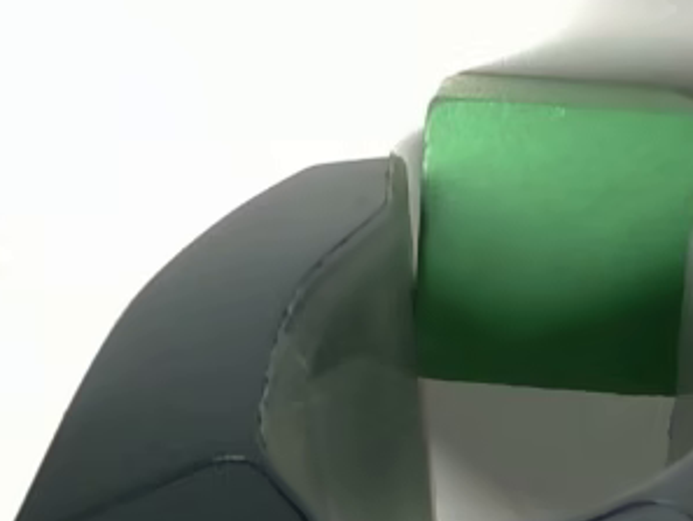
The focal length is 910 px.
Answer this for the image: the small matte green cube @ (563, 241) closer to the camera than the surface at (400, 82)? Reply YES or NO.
YES

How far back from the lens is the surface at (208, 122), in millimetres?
173 mm

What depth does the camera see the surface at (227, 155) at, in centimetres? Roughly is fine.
17 cm

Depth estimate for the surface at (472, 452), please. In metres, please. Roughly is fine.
0.17 m

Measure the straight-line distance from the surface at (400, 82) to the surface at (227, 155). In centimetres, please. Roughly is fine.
4 cm

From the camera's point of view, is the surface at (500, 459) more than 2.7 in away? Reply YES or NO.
YES

